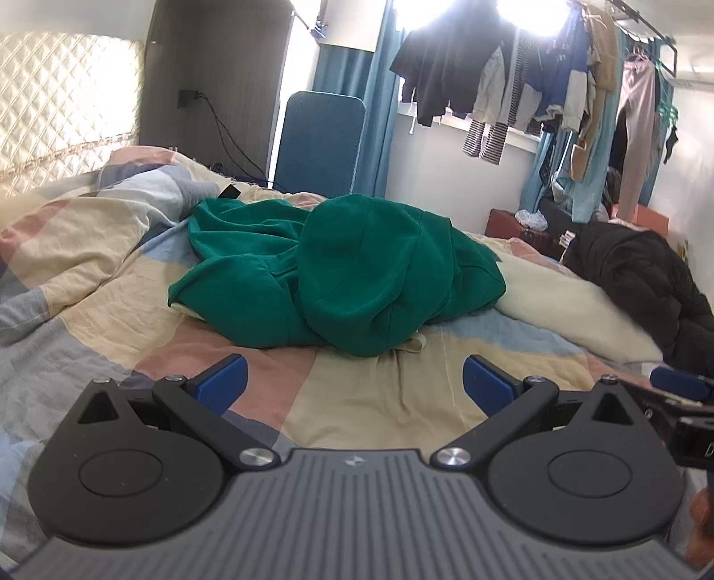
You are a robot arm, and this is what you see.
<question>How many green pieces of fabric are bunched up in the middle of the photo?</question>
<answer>One</answer>
<question>the quilt at x=357, y=401 vs the point at x=352, y=293, which is further away</question>
<answer>The point at x=352, y=293</answer>
<question>Along the camera's depth axis, how much farther is the point at x=276, y=112 than the point at x=229, y=231?</question>
<answer>Roughly 841 mm</answer>
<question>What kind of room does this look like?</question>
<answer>It looks like a bedroom with clothes hung up near a bright window.</answer>
<question>Depth reading at the point at x=417, y=225?</question>
<answer>Roughly 461 mm</answer>
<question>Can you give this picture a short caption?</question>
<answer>A gripper faces a crumpled green cloth lying on a bed, with laundry hanging behind it.</answer>
